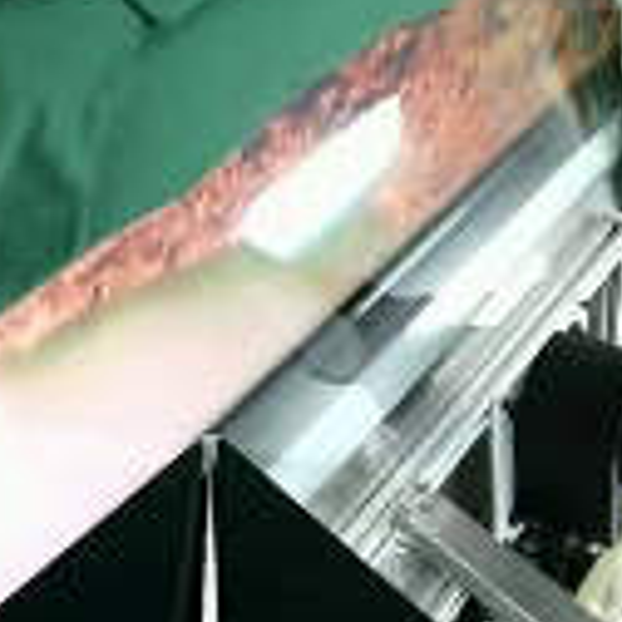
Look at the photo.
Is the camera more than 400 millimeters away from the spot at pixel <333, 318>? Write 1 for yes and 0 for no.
1

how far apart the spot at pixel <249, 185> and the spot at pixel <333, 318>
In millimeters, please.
124 millimeters

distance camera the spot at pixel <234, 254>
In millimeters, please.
539 millimeters

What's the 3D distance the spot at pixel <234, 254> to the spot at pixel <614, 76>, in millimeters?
441 millimeters

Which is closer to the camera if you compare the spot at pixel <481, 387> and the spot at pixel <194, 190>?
the spot at pixel <194, 190>

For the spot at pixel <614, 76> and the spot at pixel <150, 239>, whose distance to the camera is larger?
the spot at pixel <614, 76>

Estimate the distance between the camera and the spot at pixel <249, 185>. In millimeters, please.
537 millimeters

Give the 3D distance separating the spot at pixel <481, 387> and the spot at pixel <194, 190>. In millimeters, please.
329 millimeters

